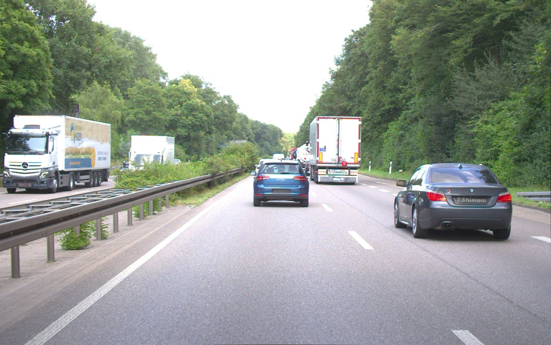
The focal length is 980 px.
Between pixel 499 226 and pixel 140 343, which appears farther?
pixel 499 226

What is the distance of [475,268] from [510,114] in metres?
37.7

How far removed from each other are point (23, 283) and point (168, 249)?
4.12 metres

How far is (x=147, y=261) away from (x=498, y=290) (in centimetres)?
531

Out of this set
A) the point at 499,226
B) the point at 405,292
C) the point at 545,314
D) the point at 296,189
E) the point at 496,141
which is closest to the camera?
the point at 545,314

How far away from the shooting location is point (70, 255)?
15887 mm

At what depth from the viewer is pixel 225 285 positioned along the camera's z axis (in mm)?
11758

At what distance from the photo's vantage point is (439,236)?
17.9 metres

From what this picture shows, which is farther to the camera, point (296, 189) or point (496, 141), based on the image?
point (496, 141)

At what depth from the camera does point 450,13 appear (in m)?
58.7

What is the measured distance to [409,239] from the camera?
61.3ft

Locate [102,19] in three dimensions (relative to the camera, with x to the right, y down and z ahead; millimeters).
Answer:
(-13599, -11811, 78206)

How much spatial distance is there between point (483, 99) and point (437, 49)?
39.1 feet

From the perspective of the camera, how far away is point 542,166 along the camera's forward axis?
4192 cm

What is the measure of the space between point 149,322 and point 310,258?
240 inches

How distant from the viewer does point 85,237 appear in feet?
54.5

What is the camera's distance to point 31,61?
66.9 metres

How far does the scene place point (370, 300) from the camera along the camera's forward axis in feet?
34.9

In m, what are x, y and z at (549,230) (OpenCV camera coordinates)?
(6.01, 1.32, 21.39)

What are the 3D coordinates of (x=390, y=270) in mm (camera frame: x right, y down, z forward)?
(1596, 1378, 13444)

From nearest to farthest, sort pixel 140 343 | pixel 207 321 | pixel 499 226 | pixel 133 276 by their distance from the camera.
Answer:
pixel 140 343 → pixel 207 321 → pixel 133 276 → pixel 499 226

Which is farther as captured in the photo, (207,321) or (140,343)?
(207,321)

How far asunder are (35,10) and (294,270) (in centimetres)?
5717
